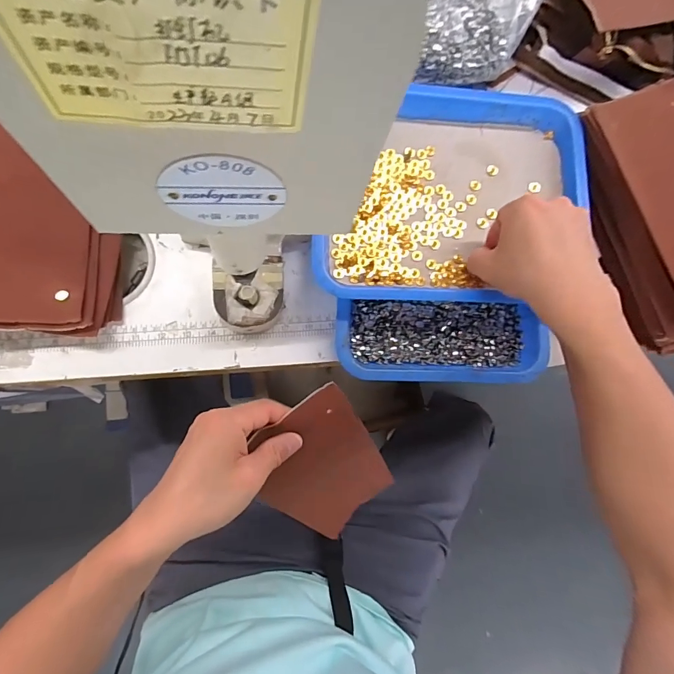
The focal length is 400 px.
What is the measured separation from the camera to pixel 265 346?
1.372ft

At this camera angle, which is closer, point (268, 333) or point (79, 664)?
point (79, 664)

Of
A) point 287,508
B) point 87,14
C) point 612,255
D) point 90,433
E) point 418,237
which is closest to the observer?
point 87,14

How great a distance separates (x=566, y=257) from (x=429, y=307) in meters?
0.140

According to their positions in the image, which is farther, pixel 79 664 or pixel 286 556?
pixel 286 556

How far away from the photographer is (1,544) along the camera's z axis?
1.305 metres

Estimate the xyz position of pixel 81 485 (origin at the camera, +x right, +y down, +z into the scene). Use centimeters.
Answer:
(-101.1, 58.7, 145.6)

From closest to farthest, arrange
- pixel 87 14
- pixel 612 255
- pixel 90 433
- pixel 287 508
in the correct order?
pixel 87 14
pixel 287 508
pixel 612 255
pixel 90 433

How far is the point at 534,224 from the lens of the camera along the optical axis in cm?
34.7

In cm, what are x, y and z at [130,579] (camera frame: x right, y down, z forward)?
(-14.7, 17.2, 26.1)

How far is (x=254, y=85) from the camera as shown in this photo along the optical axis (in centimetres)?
11.7

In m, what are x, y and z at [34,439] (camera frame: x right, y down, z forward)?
(-1.091, 0.372, 1.324)

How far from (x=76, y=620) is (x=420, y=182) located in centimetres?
48.9

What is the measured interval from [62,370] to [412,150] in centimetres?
42.4

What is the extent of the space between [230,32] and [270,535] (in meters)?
0.520

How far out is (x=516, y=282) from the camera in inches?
14.12

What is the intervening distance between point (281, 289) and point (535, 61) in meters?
0.411

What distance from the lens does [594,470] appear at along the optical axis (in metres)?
0.335

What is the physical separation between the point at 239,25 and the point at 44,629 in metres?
0.385

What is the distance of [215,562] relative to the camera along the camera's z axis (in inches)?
19.29

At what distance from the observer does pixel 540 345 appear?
0.431 metres

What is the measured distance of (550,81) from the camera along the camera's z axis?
514mm

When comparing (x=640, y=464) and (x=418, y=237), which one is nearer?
(x=640, y=464)
